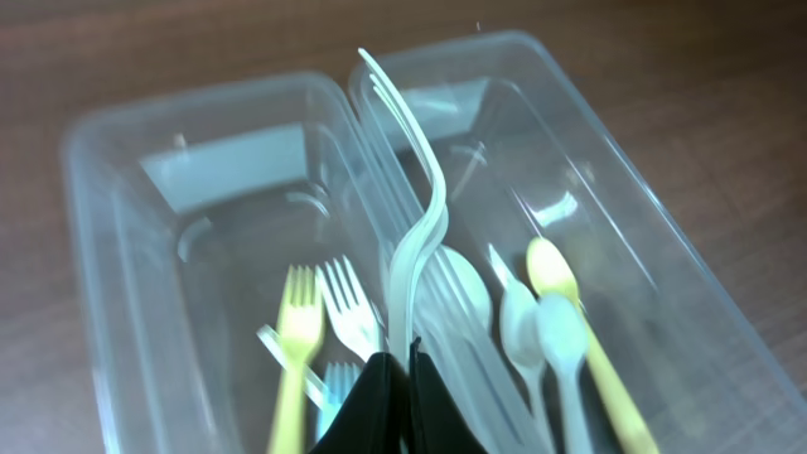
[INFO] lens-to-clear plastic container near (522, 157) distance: 35 centimeters
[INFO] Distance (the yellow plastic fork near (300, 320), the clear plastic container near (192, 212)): 11 centimeters
